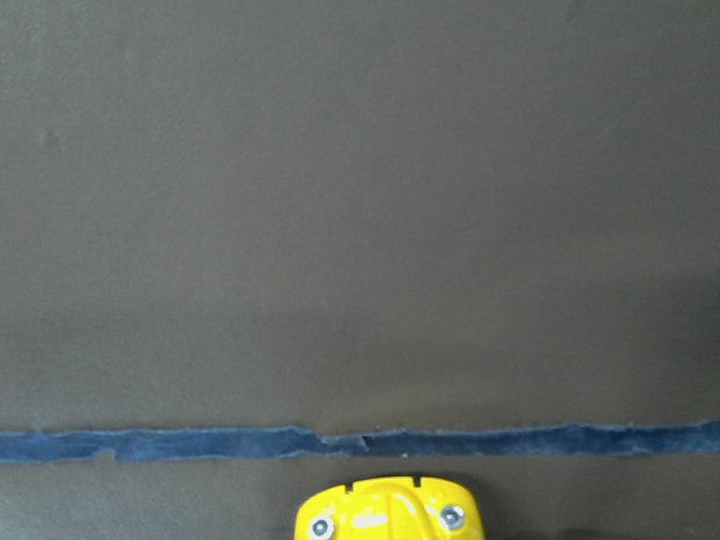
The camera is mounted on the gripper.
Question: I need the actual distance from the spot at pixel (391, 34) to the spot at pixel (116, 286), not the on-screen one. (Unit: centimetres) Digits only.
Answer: 9.1

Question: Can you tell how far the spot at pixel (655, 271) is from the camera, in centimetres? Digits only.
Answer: 13.3

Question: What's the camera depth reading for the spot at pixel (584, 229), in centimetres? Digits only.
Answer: 13.1

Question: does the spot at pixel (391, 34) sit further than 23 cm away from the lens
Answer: no

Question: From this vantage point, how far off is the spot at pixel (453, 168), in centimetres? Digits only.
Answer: 12.9

